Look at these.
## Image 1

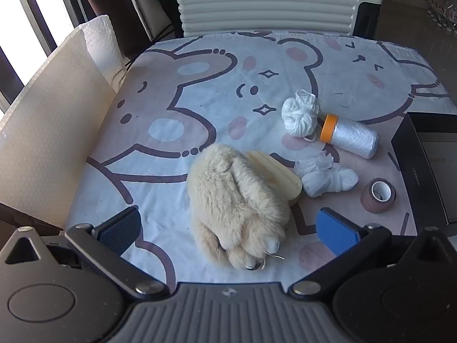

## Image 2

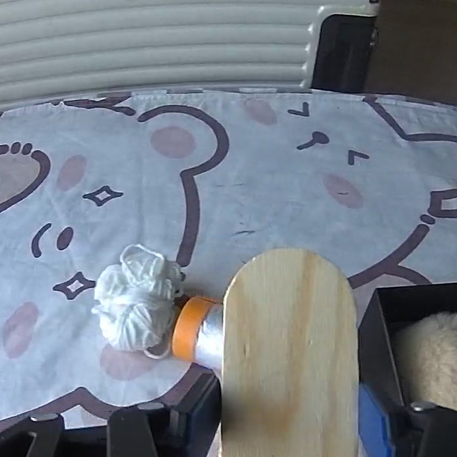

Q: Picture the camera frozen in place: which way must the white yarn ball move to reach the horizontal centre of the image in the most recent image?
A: right
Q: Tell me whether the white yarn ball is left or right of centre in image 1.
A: right
